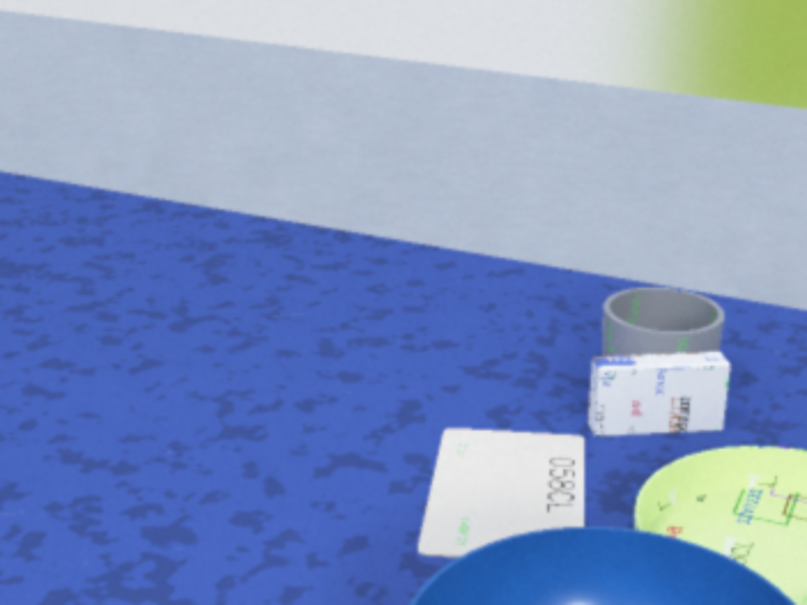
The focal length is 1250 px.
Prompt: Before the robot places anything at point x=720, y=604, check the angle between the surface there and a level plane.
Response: 76°.

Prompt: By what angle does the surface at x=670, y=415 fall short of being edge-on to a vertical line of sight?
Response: 0°.

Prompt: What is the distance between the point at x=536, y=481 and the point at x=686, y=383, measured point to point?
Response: 7.4 centimetres.

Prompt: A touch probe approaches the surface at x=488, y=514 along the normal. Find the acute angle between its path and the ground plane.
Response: 90°.

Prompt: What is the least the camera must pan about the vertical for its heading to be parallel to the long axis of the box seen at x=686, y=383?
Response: 85°.

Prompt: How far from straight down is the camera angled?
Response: 67°.

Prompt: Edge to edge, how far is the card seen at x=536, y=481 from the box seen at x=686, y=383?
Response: 0.5 centimetres.

